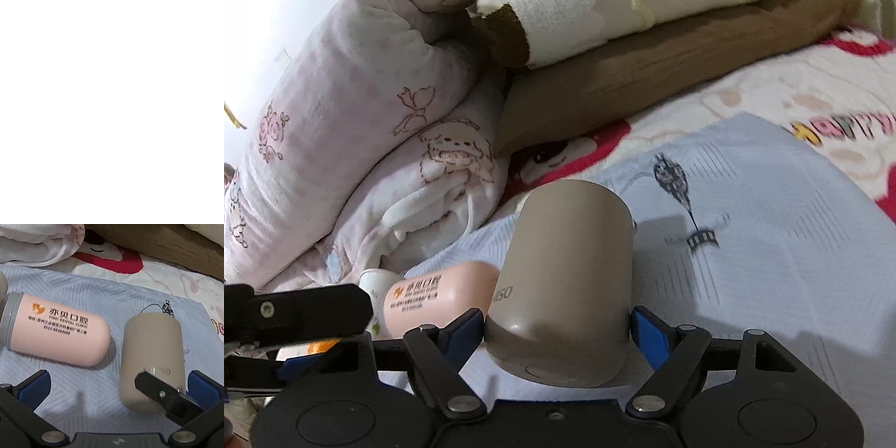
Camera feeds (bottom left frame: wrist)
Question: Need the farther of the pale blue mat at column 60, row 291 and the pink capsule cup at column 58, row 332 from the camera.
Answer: the pale blue mat

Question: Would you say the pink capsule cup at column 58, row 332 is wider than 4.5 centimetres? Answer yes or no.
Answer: yes

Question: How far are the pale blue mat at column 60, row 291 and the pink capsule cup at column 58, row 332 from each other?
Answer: 11.0 centimetres

